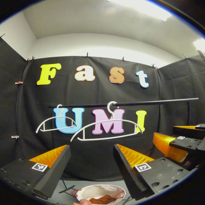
depth order the spot at (52, 93) vs the spot at (107, 61) - farther: The spot at (107, 61).
distance from camera to the spot at (57, 77): 93 centimeters.
the spot at (37, 160) camera range: 7 centimeters.
